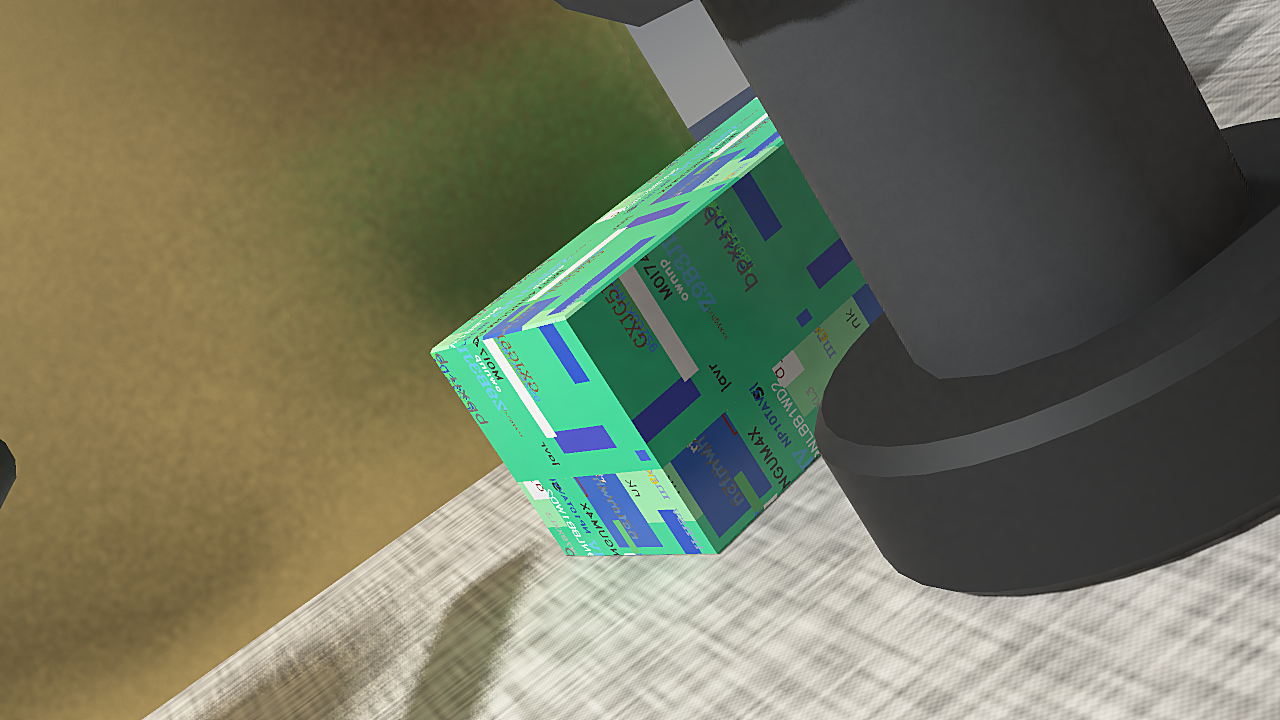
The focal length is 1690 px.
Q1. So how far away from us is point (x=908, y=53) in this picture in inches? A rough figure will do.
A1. 12

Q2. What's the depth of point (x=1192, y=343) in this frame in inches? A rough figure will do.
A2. 11

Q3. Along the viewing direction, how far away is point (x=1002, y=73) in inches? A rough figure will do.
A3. 12

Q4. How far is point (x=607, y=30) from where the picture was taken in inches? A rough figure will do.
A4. 24

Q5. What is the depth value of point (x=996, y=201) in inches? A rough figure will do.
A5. 12

